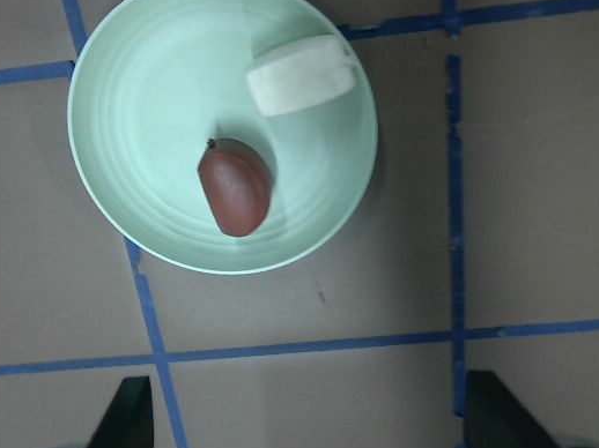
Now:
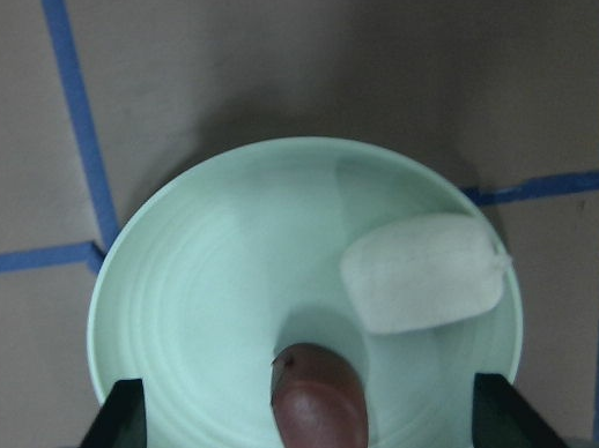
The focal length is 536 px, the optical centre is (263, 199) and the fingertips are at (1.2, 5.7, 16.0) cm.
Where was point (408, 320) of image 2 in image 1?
[288, 104]
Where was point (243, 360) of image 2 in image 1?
[184, 155]
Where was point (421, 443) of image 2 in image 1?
[316, 220]
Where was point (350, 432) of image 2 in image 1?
[256, 192]
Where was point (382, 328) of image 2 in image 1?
[271, 112]
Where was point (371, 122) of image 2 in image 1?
out of view
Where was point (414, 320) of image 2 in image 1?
[292, 104]
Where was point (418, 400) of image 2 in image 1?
[313, 190]
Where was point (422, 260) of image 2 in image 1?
[292, 58]
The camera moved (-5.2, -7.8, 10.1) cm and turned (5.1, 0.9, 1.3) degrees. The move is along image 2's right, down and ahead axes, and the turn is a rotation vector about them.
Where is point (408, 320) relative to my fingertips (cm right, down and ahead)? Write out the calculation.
Same point in image 1: (288, 104)
Lens distortion: small
With the camera's turn undone = (288, 104) rotated by (-5.1, -0.9, -1.3) degrees = (278, 152)
Disparity in y = 152 - 320 = -168 px
Pixels from centre = 152 - 199 = -47 px
Depth = (focal length * move down - pixels from centre * move ahead) / disparity = (536 * (-7.8) - (-47) * 10.1) / (-168) = (-4180.8 - (-474.7)) / (-168) = -3706.1 / (-168) = 22.1 cm
Right of the camera = (x - centre x) * depth / focal length = (408 - 263) * 22.1 / 536 = 6.0 cm
Down from the camera = (y - centre y) * depth / focal length = (320 - 199) * 22.1 / 536 = 5.0 cm
Offset = (right, down, depth) - fingertips = (6.0, 5.0, 22.1) - (1.2, 5.7, 16.0) = (4.8, -0.7, 6.1) cm
Would the fingertips close on that exact spot? no
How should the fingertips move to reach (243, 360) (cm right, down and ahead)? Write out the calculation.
Same point in image 1: (184, 155)
Lens distortion: small
With the camera's turn undone = (184, 155) rotated by (-5.1, -0.9, -1.3) degrees = (175, 205)
Disparity in y = 205 - 360 = -155 px
Pixels from centre = 205 - 199 = 6 px
Depth = (focal length * move down - pixels from centre * move ahead) / disparity = (536 * (-7.8) - 6 * 10.1) / (-155) = (-4180.8 - 60.6) / (-155) = -4241.4 / (-155) = 27.4 cm
Right of the camera = (x - centre x) * depth / focal length = (243 - 263) * 27.4 / 536 = -1.0 cm
Down from the camera = (y - centre y) * depth / focal length = (360 - 199) * 27.4 / 536 = 8.2 cm
Offset = (right, down, depth) - fingertips = (-1.0, 8.2, 27.4) - (1.2, 5.7, 16.0) = (-2.2, 2.5, 11.4) cm
Would the fingertips close on that exact spot? no
